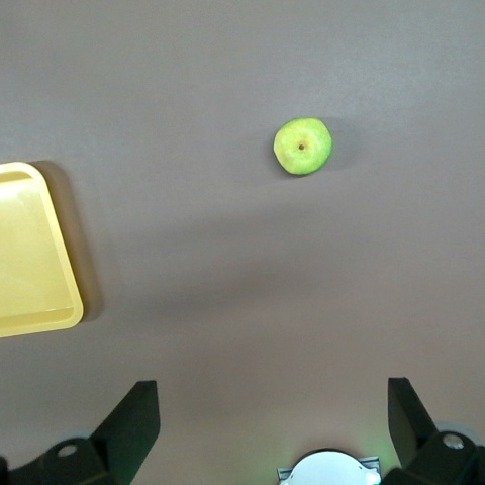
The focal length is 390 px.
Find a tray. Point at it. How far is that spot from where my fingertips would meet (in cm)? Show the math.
Where the fingertips would meet: at (273, 386), depth ≈ 16.4 cm
Tray: at (26, 293), depth ≈ 63.5 cm
Ahead = object depth - fingertip depth = 63.5 - 16.4 = 47.1 cm
Right of the fingertips ≈ -43.6 cm
Down from the fingertips ≈ 2.1 cm
Total distance = sqrt(ahead^2 + right^2 + down^2) = sqrt(47.1^2 + (-43.6)^2 + 2.1^2) = 64.2 cm
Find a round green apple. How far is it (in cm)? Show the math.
Location: (302, 147)
Edges: (274, 146), (331, 146)
Size in the image = 331 - 274 = 57 px
Real size ≈ 7.6 cm
Depth = focal length * real size / size in the image = 390 * 7.6 / 57 = 52.0 cm
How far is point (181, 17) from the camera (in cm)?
53.3
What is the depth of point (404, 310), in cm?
63.2
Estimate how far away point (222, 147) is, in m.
0.575
